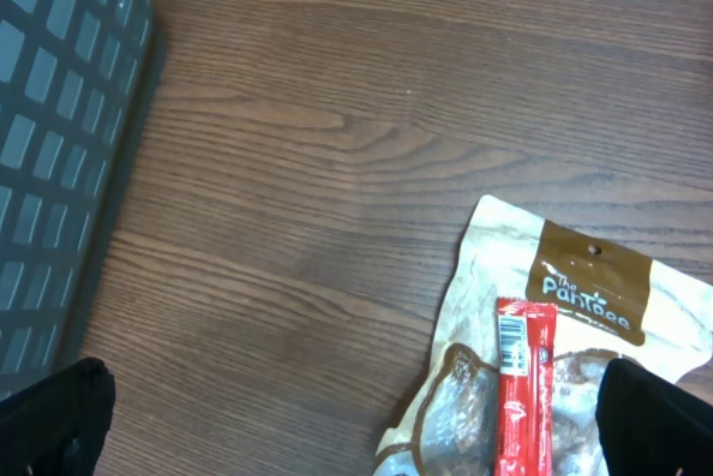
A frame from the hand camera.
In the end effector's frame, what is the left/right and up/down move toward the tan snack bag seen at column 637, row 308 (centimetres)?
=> Go 17.1 centimetres right and 9.3 centimetres down.
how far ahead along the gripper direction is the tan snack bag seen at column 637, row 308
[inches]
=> Estimated 5.9 inches.
